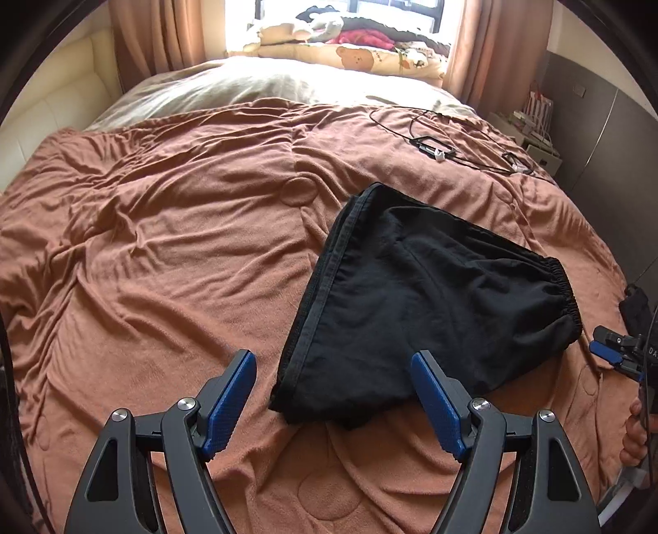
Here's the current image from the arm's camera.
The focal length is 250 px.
less depth (the black pants at pixel (432, 296) vs the surface at (281, 107)): black pants at pixel (432, 296)
larger camera distance the brown blanket at pixel (164, 255) or the surface at (383, 180): surface at (383, 180)
estimated depth of the surface at (486, 116) (mm): 1113
the surface at (413, 472) distance from viewpoint (mm): 171
